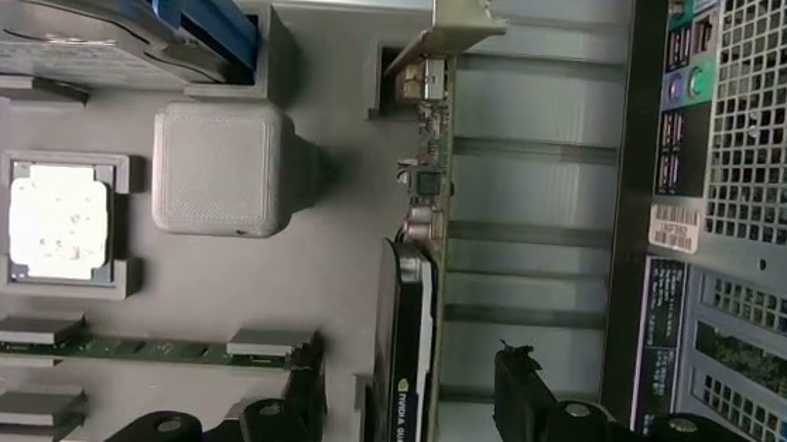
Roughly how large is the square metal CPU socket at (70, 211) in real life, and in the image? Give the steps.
True span ≈ 6.4 cm
Opposite edges: (68, 296), (72, 153)
Span in pixels = √((72 − 68)² + (296 − 153)²) = 143 px
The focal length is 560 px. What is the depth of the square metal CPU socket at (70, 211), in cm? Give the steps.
Depth = focal length × true span ÷ span in pixels = 560 × 6.4 ÷ 143 = 25.1 cm
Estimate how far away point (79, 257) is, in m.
0.245
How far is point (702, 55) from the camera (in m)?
0.214
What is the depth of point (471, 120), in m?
0.262
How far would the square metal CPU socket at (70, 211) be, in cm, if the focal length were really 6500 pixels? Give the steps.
Depth = focal length × true span ÷ span in pixels = 6500 × 6.4 ÷ 143 = 290.9 cm
